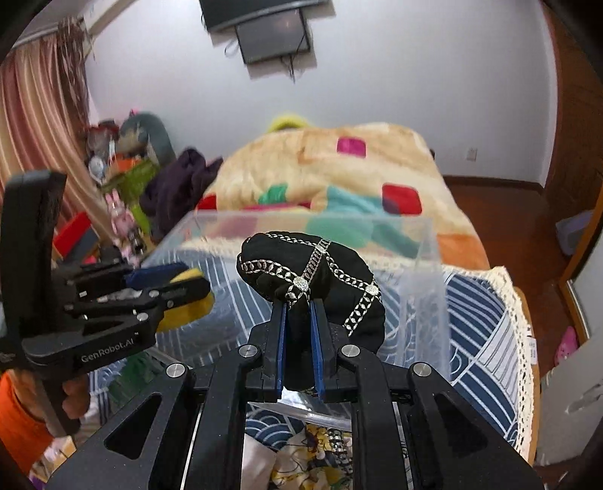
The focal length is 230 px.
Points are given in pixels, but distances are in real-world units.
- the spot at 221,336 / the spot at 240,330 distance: 2.0 cm
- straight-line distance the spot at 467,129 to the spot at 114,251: 200.9 cm
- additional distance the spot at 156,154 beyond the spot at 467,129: 27.1 cm
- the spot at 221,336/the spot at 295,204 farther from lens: The spot at 295,204
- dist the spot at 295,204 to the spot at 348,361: 46.0 cm
